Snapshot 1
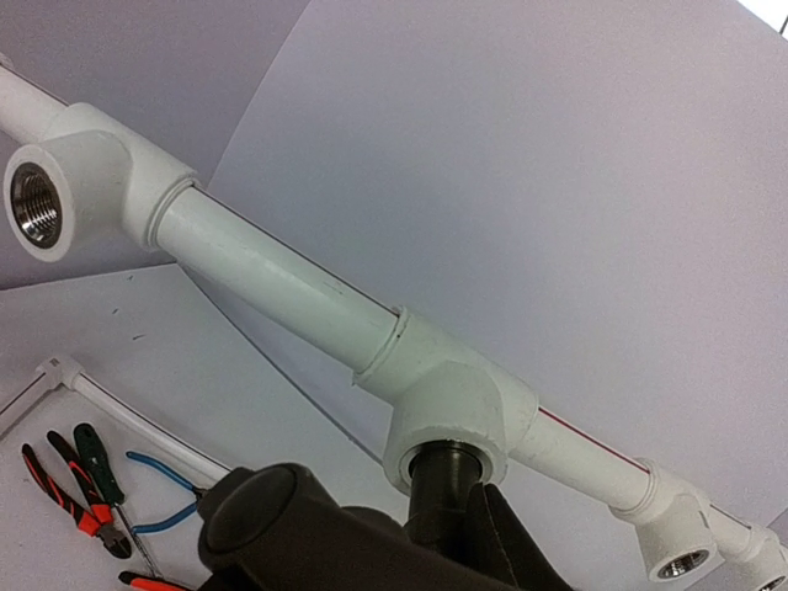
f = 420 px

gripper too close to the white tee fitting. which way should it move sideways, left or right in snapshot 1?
left
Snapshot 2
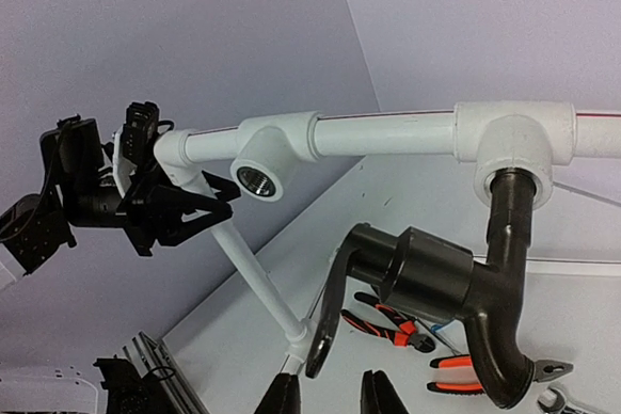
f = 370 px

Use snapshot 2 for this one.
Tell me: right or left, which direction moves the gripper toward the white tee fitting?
right
